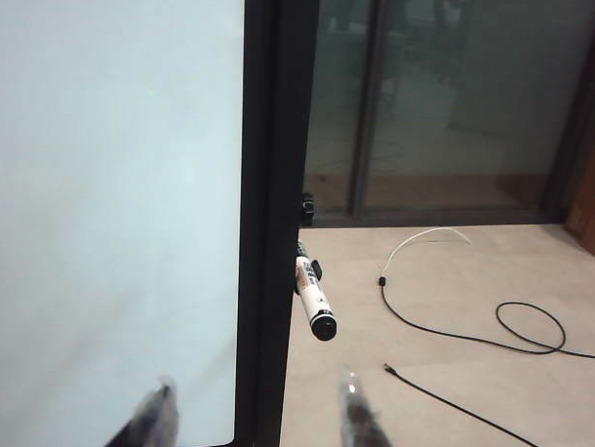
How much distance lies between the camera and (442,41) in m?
1.888

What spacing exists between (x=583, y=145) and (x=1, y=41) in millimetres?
2590

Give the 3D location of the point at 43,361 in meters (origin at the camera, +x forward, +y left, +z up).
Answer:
(0.304, 0.173, -0.094)

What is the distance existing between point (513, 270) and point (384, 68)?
1.066m

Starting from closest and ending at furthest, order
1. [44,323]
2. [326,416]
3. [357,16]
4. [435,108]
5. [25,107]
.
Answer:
[25,107]
[44,323]
[326,416]
[357,16]
[435,108]

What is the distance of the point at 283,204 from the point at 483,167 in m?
2.197

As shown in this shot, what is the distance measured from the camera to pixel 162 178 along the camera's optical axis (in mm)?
260

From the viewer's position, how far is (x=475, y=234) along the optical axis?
230.4 cm

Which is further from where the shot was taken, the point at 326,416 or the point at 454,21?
the point at 454,21

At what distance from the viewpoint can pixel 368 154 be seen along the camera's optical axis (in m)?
2.064

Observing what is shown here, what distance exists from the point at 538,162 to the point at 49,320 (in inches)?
96.86

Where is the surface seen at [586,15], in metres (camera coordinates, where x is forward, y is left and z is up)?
(1.943, -1.278, 0.921)

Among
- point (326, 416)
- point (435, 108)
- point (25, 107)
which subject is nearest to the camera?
point (25, 107)

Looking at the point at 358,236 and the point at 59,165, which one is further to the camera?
the point at 358,236

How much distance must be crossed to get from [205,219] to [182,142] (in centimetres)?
5.1

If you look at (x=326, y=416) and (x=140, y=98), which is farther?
(x=326, y=416)

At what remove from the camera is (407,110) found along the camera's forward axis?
2.013m

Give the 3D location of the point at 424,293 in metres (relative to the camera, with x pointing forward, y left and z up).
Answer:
(1.767, -0.507, -0.278)

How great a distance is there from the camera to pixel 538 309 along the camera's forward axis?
5.706 ft

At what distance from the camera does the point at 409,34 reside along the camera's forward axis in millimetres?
1851

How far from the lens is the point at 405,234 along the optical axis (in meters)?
2.216

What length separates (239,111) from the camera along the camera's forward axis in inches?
9.82

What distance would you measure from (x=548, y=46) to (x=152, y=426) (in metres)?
2.365
